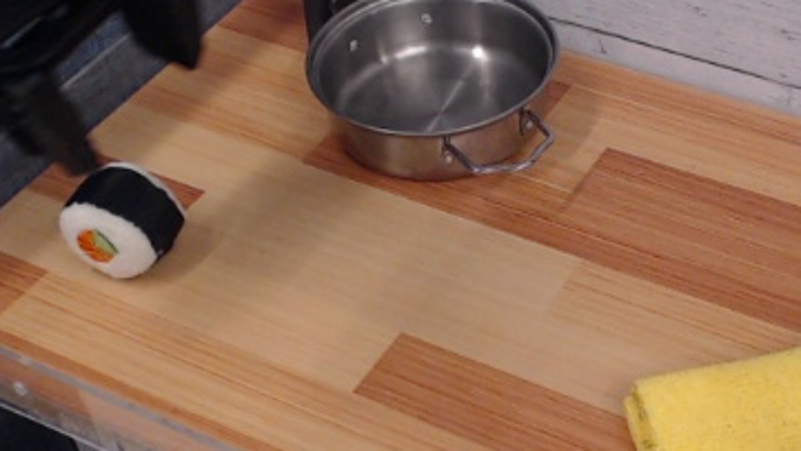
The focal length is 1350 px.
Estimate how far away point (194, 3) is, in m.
0.459
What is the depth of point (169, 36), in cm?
46.7
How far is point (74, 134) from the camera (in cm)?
43.0
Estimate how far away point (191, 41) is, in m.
0.467
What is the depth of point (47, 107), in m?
0.414
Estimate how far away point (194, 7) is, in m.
0.460
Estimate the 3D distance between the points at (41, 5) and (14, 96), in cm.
2.8
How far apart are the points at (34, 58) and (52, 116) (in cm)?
1.8
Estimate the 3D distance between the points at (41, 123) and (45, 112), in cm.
0.4
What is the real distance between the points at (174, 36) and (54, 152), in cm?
6.3
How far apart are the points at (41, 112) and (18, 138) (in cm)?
3.5
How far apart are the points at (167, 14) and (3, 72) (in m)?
0.068
